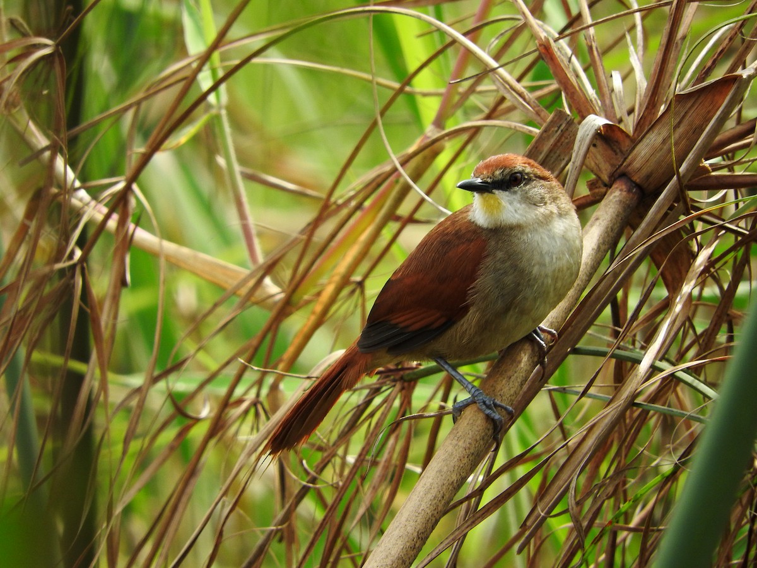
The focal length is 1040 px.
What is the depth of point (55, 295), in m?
0.293
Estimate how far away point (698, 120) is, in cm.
27.0
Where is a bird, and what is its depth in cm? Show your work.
Position in the image: (461, 290)
Opposite edges: (270, 454), (565, 194)
Size in the image = sqrt((565 - 270)^2 + (454 - 194)^2) = 393 px
Physical size ≈ 12.0 cm
Depth = focal length * physical size / size in the image = 1040 * 12.0 / 393 = 31.8 cm
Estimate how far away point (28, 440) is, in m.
0.271
